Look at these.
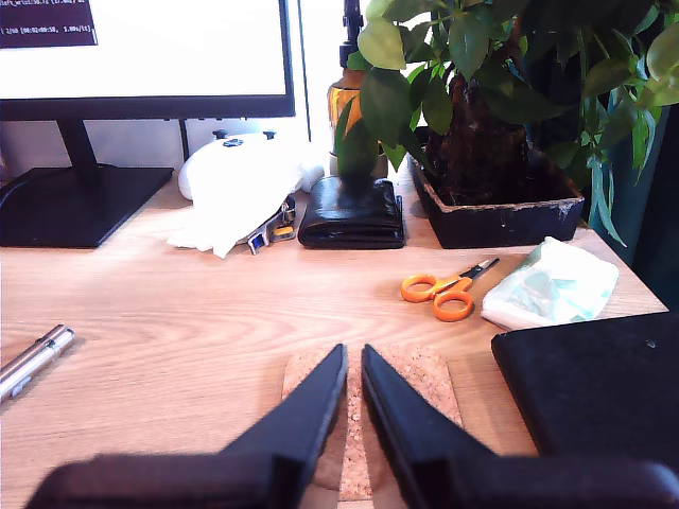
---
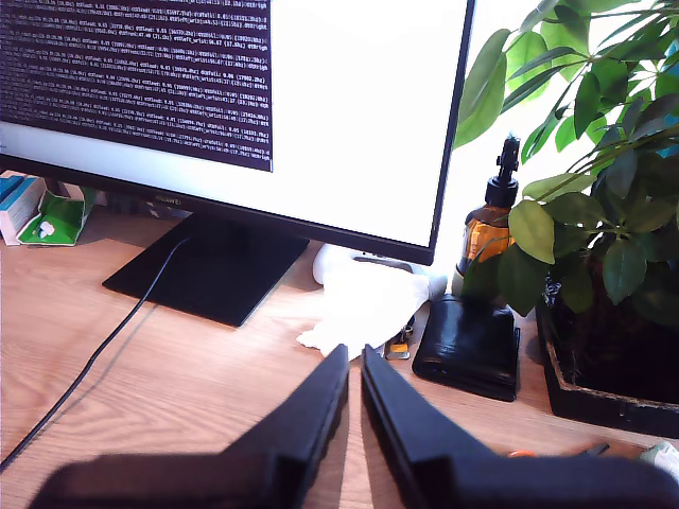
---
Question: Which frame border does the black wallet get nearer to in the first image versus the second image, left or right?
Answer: left

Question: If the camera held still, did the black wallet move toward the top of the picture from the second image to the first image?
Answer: yes

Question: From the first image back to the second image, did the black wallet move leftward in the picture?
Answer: no

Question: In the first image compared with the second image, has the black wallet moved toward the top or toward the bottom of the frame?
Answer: toward the top

